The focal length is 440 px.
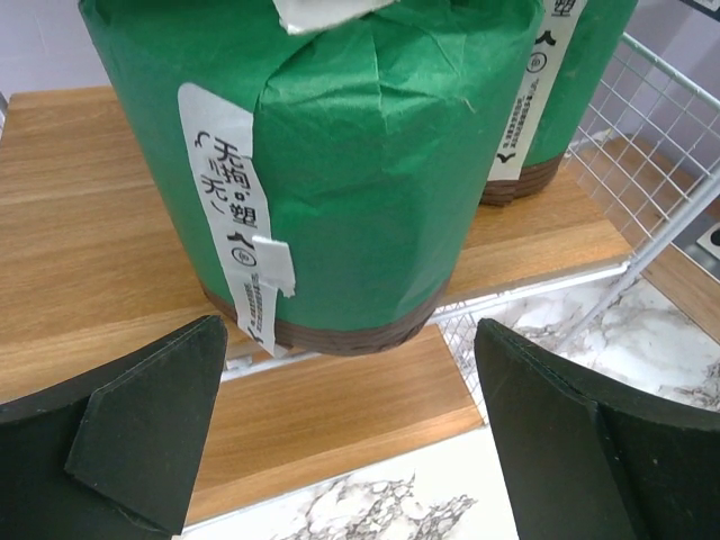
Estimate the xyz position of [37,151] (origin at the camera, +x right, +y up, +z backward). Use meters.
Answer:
(-0.164, 0.063, -0.220)

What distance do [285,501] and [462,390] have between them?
187mm

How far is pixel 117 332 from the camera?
0.548 feet

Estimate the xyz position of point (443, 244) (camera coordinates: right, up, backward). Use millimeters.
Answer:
(24, 9, -130)

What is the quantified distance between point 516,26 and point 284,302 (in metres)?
0.095

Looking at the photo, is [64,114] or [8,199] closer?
[8,199]

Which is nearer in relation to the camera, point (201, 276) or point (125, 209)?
point (201, 276)

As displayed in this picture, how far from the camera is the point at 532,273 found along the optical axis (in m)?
0.203

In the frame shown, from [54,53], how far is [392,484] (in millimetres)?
414

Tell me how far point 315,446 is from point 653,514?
1.133ft

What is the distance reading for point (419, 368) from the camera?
1.408ft

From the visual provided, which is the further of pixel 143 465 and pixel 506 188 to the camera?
pixel 506 188

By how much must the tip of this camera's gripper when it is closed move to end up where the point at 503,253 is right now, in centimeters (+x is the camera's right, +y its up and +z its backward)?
(7.3, 2.9, -5.8)

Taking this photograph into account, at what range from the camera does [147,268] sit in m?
0.185

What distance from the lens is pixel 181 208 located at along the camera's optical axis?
4.71 inches

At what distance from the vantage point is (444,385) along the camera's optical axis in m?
0.422

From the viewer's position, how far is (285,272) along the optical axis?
0.123 meters

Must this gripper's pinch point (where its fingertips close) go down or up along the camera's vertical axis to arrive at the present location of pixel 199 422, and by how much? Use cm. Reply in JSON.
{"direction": "down", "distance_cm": 2.4}

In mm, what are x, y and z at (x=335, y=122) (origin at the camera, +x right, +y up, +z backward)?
(-5, 28, -81)

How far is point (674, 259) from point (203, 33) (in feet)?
2.107

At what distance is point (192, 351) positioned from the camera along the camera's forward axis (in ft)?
0.400

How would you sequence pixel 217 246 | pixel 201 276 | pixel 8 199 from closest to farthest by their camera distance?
1. pixel 217 246
2. pixel 201 276
3. pixel 8 199

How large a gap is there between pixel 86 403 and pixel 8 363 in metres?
0.110

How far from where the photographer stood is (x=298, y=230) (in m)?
0.106

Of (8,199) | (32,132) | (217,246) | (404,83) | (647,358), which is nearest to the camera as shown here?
(404,83)

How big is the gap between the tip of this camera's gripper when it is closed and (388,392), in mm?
280

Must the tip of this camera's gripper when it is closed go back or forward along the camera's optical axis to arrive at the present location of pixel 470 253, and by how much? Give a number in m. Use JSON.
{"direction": "forward", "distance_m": 0.056}
